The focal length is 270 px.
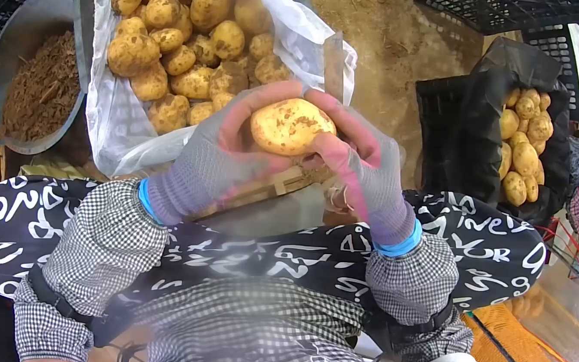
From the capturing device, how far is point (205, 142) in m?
0.213

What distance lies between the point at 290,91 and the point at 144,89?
33.7 centimetres

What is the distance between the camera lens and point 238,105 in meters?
0.210

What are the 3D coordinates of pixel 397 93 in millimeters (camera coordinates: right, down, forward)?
(294, -232, 649)

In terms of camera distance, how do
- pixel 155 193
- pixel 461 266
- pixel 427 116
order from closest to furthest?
1. pixel 155 193
2. pixel 461 266
3. pixel 427 116

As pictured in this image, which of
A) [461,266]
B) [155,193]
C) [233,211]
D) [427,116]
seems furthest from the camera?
[427,116]

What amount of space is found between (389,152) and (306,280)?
20.5 centimetres

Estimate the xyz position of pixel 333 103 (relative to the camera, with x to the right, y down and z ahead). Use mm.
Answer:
(42, -72, 241)

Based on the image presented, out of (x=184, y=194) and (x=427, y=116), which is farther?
(x=427, y=116)

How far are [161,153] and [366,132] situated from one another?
0.807ft

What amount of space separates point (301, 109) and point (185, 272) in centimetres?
24.4

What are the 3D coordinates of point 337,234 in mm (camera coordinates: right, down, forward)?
(78, 86, 418)

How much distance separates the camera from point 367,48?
609 millimetres

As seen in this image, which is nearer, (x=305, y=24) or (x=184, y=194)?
(x=184, y=194)

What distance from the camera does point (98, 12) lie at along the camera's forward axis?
0.275 metres

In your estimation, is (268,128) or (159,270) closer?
(268,128)

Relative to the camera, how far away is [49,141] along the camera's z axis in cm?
39.4

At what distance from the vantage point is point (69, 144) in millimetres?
554

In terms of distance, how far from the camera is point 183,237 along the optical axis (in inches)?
13.80

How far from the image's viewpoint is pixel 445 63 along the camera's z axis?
67.2 centimetres

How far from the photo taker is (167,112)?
478mm

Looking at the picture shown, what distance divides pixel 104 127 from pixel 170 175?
0.196 metres

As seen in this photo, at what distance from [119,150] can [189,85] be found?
231 mm
